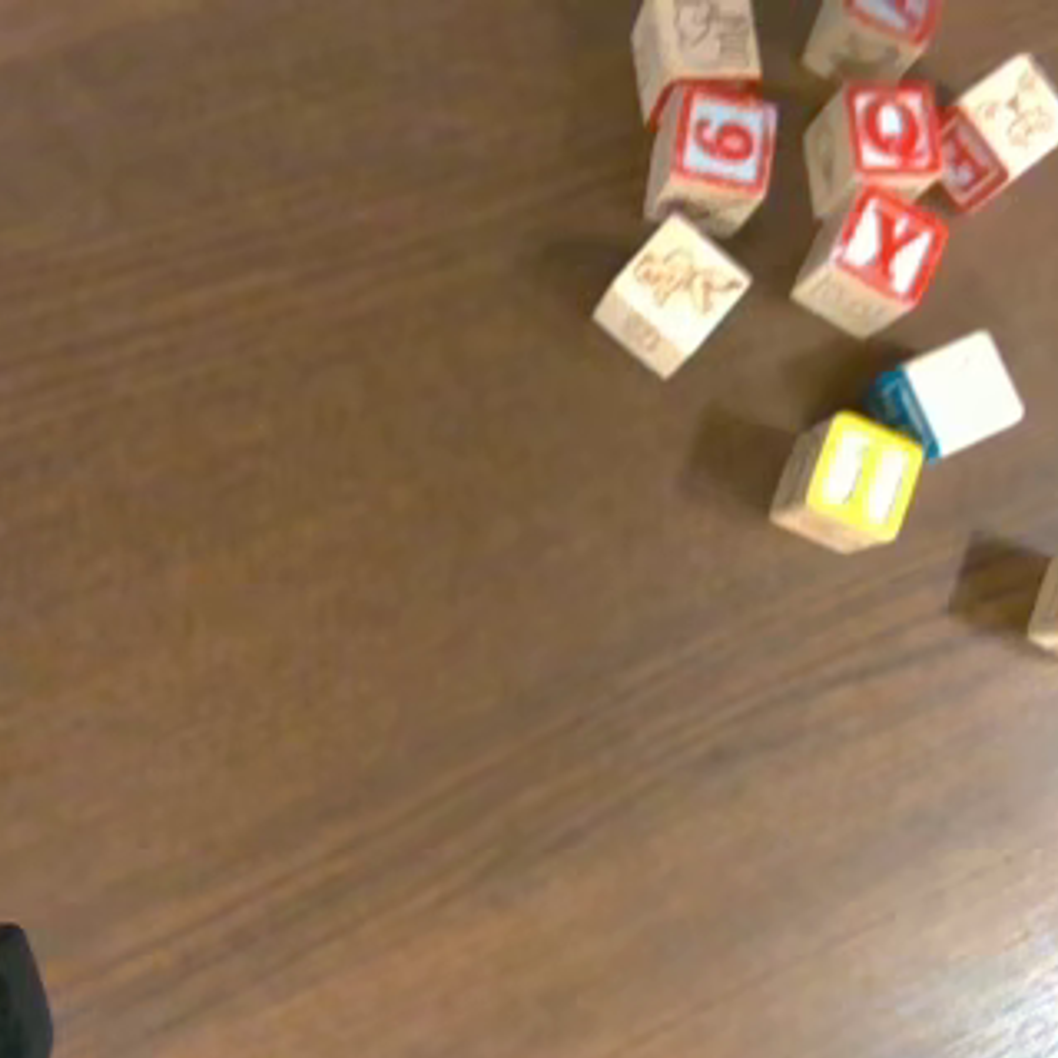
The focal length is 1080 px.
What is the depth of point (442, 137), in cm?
33.6
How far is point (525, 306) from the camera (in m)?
0.34
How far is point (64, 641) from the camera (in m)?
0.30
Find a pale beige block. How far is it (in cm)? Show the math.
Pixel: (714, 51)
Edges: (635, 61), (757, 61)
Apparent size = 757 - 635 = 122 px
Physical size ≈ 3.8 cm
Distance = focal length · physical size / apparent size = 1080 · 3.8 / 122 = 33.6 cm
